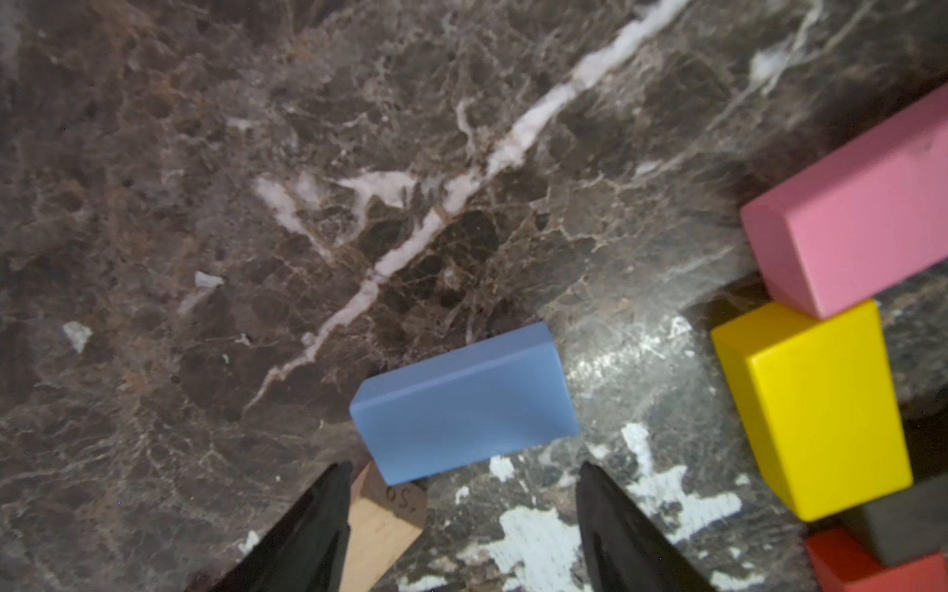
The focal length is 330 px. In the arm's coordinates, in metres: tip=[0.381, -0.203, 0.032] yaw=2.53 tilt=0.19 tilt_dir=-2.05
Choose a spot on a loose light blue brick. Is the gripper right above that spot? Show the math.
Loose light blue brick: at (462, 405)
Spot straight below the gripper: (464, 472)
Error right in the image ≈ -0.001 m
Error up in the image ≈ 0.022 m
Image right, in the arm's axes = (cos(yaw), sin(yaw)) = (cos(2.53), sin(2.53)) = (-0.819, 0.574)
Image up, in the arm's axes = (-sin(yaw), cos(yaw)) = (-0.574, -0.819)
Move = error right × image right + error up × image up = -0.001 × (-0.819, 0.574) + 0.022 × (-0.574, -0.819) = (-0.012, -0.019) m
Target = tip + move = (0.381, -0.203) + (-0.012, -0.019) = (0.369, -0.222) m
Length of the move = √((-0.012)² + (-0.019)²) = 0.022 m
Lined up (within 0.02 m)? 0.022 ≥ 0.02, so no
